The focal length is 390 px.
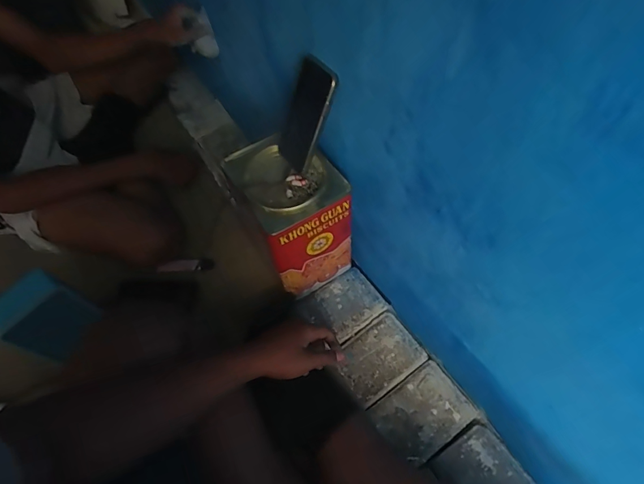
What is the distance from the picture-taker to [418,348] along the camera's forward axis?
0.675 m

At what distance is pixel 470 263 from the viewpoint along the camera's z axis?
43.7cm

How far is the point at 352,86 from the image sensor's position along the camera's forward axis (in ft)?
1.496

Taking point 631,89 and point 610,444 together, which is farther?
point 610,444

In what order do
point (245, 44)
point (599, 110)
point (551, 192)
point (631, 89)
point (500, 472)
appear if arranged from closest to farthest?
point (631, 89) < point (599, 110) < point (551, 192) < point (500, 472) < point (245, 44)

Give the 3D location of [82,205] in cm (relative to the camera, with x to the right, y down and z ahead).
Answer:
(-46.6, -7.1, 76.8)

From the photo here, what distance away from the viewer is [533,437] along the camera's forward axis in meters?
0.531

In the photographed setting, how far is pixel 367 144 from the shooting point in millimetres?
490

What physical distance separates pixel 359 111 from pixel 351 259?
13.61 inches

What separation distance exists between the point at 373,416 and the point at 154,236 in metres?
0.570

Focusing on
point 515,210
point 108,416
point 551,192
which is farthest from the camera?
point 108,416

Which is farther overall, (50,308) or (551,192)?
(50,308)

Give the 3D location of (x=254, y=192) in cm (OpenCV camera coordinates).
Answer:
(-9.8, -7.1, 57.5)

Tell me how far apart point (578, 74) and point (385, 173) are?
0.897 feet

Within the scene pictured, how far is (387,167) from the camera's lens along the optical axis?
0.484m

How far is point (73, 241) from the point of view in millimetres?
803

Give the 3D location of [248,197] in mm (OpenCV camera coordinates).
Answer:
(-107, -65, 574)

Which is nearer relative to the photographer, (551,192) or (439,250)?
(551,192)

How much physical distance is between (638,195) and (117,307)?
0.685 metres

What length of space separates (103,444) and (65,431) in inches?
1.62

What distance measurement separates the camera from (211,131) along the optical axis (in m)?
1.018

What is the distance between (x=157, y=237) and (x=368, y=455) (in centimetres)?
60.4

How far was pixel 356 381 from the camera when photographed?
0.654 m
